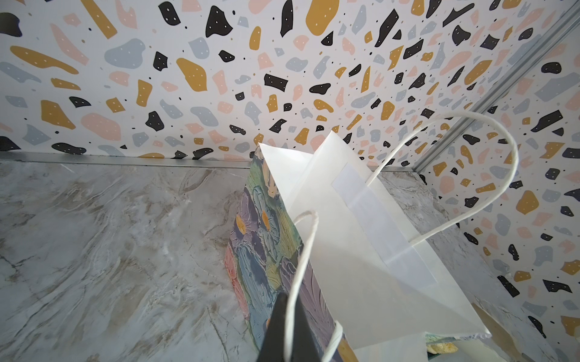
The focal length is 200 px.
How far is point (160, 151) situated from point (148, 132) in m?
0.051

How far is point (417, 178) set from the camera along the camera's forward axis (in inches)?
30.37

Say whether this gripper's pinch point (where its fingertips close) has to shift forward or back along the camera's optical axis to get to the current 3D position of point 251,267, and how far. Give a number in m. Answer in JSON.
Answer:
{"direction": "forward", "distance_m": 0.149}

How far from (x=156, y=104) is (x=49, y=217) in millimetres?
249

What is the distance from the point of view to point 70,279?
297mm

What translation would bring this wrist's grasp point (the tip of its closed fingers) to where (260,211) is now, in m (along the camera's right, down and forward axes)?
(-0.025, -0.032, 0.103)

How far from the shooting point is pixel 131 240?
0.351 meters

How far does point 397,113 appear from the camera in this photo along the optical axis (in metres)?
0.598

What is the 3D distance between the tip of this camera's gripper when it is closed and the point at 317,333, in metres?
0.052

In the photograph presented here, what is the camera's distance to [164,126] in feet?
1.425

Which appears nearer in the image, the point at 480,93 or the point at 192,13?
the point at 192,13

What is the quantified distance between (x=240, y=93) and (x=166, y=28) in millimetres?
150

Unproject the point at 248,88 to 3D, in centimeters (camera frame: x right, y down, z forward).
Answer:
(-8.1, -20.1, 42.6)

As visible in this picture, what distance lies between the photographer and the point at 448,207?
75.6cm

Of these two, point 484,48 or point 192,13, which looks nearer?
point 192,13

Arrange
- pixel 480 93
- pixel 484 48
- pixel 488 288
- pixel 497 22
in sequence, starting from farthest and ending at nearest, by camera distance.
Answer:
pixel 480 93 → pixel 488 288 → pixel 484 48 → pixel 497 22

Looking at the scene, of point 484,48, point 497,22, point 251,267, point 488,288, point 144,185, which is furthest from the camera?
point 488,288

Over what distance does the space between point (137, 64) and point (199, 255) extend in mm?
323

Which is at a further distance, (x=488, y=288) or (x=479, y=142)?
(x=479, y=142)

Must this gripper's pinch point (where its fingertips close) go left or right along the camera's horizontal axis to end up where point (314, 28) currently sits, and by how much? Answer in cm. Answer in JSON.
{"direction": "right", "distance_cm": 5.4}

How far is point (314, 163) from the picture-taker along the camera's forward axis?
0.739 feet

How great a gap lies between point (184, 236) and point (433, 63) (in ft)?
2.236

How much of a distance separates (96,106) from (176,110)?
128 millimetres

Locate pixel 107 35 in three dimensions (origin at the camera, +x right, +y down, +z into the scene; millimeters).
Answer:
(-266, -218, 303)

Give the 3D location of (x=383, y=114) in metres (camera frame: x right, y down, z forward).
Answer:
(0.280, -0.207, 0.587)

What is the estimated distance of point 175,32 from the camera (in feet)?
1.064

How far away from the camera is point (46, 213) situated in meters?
0.335
